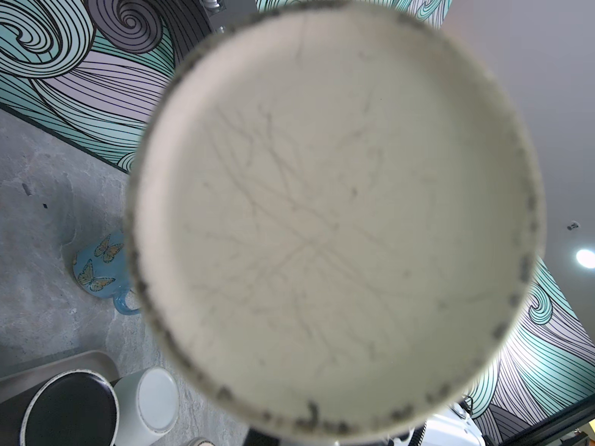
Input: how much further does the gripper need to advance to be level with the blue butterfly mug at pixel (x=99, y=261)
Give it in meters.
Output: approximately 0.256 m
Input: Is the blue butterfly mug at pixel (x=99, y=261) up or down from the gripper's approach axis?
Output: down
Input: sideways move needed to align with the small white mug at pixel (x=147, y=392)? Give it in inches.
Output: left by 6.9 in
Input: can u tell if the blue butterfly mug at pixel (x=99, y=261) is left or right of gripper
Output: left
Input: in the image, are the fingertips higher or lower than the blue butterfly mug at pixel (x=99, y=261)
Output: lower
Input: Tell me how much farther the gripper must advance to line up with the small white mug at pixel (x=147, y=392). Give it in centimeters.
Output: approximately 11.6 cm
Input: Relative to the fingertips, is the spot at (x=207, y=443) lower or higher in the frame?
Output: lower
